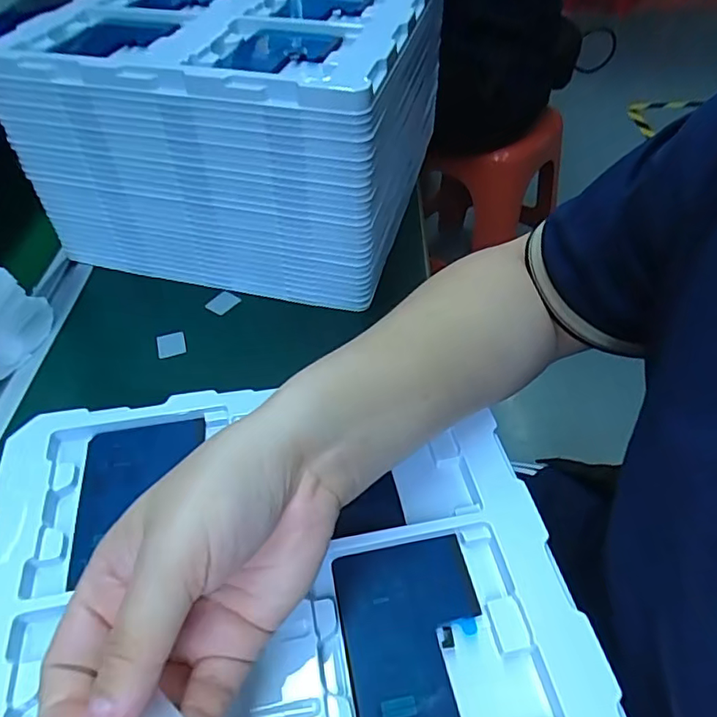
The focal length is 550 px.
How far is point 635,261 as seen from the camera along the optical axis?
0.266m

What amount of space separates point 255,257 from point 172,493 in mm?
270

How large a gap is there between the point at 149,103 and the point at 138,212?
0.099 metres

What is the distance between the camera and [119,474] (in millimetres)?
311

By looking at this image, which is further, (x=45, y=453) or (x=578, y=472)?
(x=578, y=472)

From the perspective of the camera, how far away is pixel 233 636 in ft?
0.694

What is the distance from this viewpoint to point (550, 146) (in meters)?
1.159

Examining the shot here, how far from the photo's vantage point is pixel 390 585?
0.896 feet

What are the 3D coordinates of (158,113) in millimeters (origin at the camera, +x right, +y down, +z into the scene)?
(-133, -163, 356)

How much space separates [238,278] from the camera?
453 mm

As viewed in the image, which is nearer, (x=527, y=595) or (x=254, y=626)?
(x=254, y=626)

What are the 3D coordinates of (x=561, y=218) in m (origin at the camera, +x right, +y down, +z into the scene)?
(0.120, -0.083, 0.320)

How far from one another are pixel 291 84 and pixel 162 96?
0.090 meters

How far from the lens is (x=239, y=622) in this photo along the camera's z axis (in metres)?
0.213

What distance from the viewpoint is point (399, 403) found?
255 millimetres

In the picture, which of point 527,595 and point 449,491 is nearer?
point 527,595

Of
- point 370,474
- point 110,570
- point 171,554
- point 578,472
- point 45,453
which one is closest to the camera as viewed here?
point 171,554

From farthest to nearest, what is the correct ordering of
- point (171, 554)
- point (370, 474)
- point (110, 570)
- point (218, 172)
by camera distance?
point (218, 172), point (370, 474), point (110, 570), point (171, 554)

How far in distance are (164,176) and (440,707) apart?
0.368 m

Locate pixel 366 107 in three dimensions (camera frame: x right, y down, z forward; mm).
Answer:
(5, -150, 320)

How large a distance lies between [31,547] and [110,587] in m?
0.107

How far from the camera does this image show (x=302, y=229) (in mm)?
398

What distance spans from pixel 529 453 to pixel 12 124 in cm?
54.4
